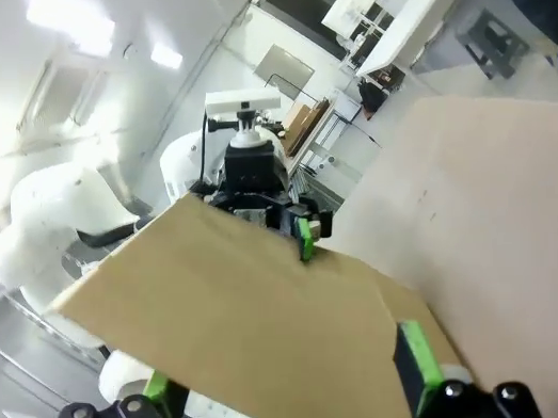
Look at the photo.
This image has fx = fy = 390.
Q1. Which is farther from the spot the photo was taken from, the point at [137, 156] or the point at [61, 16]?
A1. Of the point at [137, 156] and the point at [61, 16], the one with the larger depth is the point at [137, 156].

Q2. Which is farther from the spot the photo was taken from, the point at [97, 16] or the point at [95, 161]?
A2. Of the point at [97, 16] and the point at [95, 161], the one with the larger depth is the point at [95, 161].

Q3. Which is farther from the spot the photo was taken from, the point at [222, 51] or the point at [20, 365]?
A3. Of the point at [222, 51] and the point at [20, 365], the one with the larger depth is the point at [222, 51].

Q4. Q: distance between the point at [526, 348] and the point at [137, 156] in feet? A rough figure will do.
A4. A straight line from the point at [526, 348] to the point at [137, 156] would be 18 feet long.

